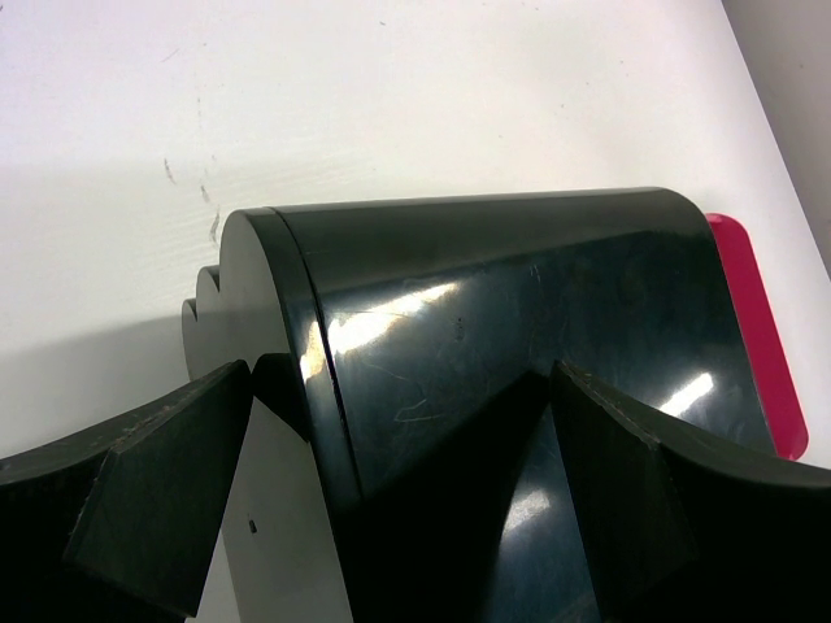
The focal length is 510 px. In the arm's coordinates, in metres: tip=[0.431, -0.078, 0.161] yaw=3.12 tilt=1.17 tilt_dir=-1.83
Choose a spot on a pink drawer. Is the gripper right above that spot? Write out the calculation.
Pink drawer: at (760, 336)
Going straight down, the gripper lands at: (397, 375)
Error right in the image ~ 0.278 m
Error up in the image ~ 0.041 m
Image right, in the arm's axes = (cos(yaw), sin(yaw)) = (cos(3.12), sin(3.12)) = (-1.000, 0.022)
Image up, in the arm's axes = (-sin(yaw), cos(yaw)) = (-0.022, -1.000)
Move = error right * image right + error up * image up = 0.278 * (-1.000, 0.022) + 0.041 * (-0.022, -1.000) = (-0.279, -0.035) m
Target = tip + move = (0.431, -0.078) + (-0.279, -0.035) = (0.152, -0.113) m
Distance to move = sqrt((-0.279)**2 + (-0.035)**2) = 0.281 m
Lined up (within 0.02 m)? 0.281 >= 0.02, so no
